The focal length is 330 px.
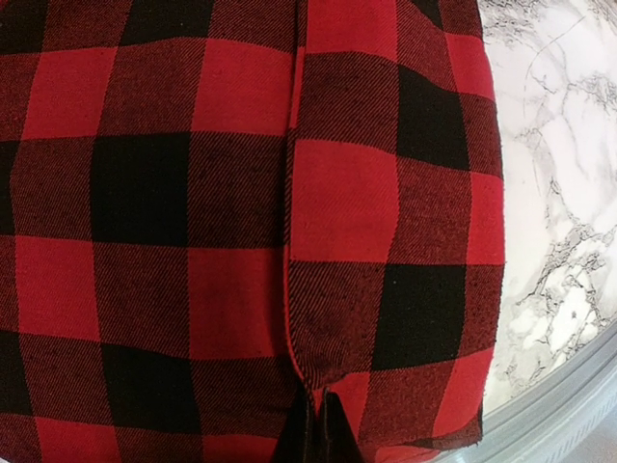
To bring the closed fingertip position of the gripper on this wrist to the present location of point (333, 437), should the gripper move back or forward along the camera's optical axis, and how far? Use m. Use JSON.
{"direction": "back", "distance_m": 0.026}

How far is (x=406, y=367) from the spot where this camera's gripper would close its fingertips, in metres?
0.04

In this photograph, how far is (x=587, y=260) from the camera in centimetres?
18.1

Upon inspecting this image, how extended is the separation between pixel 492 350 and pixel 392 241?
0.251ft

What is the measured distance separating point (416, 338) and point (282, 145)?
0.293 feet

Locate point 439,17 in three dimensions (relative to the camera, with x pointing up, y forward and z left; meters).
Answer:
(0.113, 0.132, -0.064)

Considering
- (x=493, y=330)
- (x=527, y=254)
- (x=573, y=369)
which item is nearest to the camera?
(x=493, y=330)

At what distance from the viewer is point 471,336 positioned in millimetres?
126

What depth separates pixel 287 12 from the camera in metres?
0.11

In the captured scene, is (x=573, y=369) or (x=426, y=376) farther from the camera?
(x=573, y=369)

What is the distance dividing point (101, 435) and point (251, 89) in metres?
0.16

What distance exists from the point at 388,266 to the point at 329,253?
0.02 m

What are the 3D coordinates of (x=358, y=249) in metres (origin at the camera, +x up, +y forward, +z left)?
(-0.004, 0.114, -0.015)

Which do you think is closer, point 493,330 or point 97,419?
point 97,419

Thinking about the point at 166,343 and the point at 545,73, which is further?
the point at 545,73

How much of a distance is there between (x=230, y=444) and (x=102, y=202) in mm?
109

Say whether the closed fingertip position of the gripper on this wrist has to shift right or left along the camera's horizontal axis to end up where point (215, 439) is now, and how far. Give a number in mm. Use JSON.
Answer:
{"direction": "left", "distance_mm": 42}

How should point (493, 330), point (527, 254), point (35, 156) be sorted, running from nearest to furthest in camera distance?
point (35, 156) → point (493, 330) → point (527, 254)

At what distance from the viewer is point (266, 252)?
0.374 feet

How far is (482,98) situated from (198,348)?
0.17 metres

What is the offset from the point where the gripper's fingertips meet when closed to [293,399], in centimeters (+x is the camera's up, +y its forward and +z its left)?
(-1.0, 2.4, 0.9)

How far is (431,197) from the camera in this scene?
0.12 meters

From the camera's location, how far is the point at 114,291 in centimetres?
10.4

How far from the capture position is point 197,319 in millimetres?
110

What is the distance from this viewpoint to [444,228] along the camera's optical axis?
0.12 m

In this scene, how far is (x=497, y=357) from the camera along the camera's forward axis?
0.515 feet

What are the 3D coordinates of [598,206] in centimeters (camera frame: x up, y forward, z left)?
(2.4, 18.5, -22.0)
